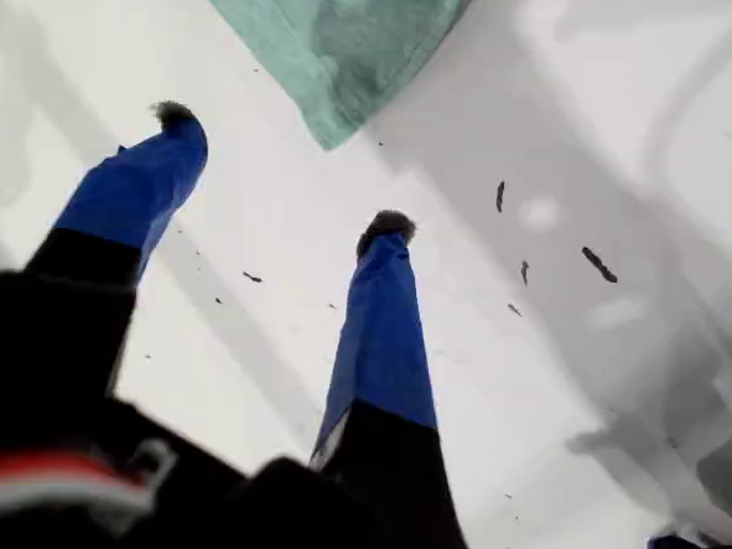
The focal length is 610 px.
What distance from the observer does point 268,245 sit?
0.278 metres

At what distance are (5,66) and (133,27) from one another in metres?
0.102

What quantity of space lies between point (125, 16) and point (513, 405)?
9.08 inches

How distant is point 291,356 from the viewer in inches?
11.91

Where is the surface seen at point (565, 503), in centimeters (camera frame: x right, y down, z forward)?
(8.3, 9.5, 25.6)

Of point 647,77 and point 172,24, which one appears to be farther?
point 172,24

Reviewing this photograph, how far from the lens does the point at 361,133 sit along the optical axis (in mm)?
228

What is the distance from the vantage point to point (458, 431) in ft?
0.877

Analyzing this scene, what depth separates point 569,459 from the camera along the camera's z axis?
0.246 meters

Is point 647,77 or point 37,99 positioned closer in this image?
point 647,77

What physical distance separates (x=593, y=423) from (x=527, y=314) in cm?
5.0

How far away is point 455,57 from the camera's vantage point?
0.197 metres

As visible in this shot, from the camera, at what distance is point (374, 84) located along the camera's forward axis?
0.215 meters

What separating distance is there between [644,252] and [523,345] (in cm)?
5.8

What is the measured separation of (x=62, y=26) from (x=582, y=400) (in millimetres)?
279

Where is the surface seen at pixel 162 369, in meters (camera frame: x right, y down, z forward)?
(-0.121, 0.057, 0.364)

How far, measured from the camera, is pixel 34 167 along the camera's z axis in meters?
0.343

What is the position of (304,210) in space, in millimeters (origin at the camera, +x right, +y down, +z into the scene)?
(-26, -27, 258)

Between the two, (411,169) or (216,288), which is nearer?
(411,169)

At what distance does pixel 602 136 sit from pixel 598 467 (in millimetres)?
132

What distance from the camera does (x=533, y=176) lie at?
0.659ft
